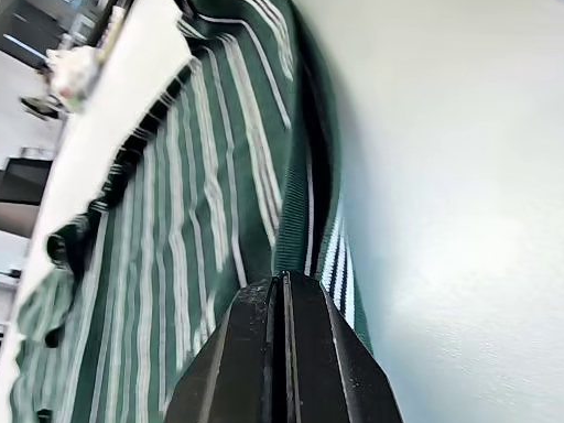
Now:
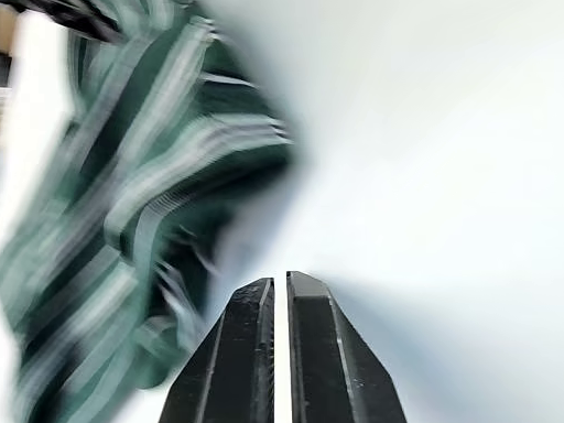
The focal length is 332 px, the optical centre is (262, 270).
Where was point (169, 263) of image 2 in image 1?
moved
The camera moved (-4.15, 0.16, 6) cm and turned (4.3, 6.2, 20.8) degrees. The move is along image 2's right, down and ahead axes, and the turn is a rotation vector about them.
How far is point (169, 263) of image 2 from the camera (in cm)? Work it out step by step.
In image 1: it moved, so can't triangulate
Estimated depth ≈ 12.7 cm
